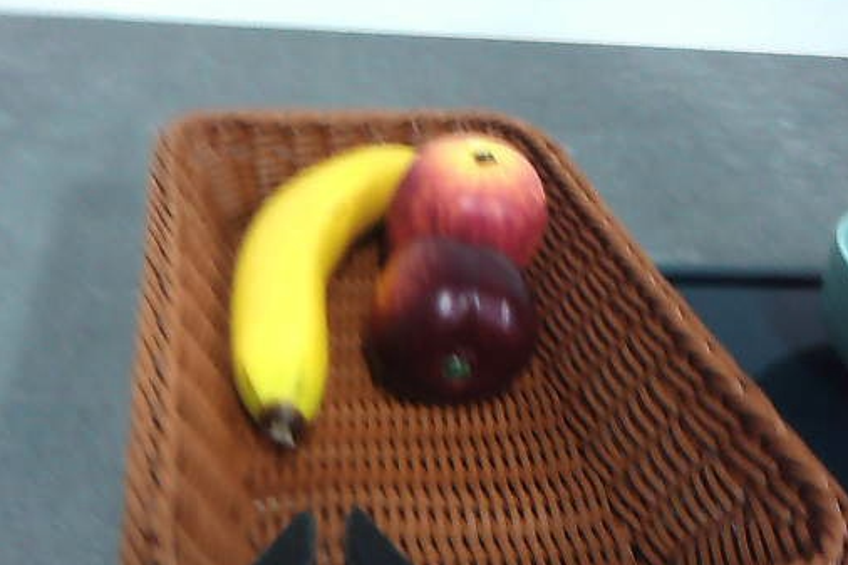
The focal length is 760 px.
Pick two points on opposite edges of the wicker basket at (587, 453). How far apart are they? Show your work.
True size ~ 19.7 cm
Edges: (133, 396), (766, 396)
Size in pixels = 766 - 133 = 633 px
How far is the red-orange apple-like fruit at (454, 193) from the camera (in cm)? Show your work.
True size ~ 6.2 cm
Edges: (400, 186), (546, 207)
Size in pixels = sqrt((546 - 400)**2 + (207 - 186)**2) = 148 px
Distance from the camera = focal length * true size / size in pixels = 760 * 6.2 / 148 = 31.8 cm
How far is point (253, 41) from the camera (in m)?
0.636
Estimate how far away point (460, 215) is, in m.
0.310
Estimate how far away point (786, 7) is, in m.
0.701
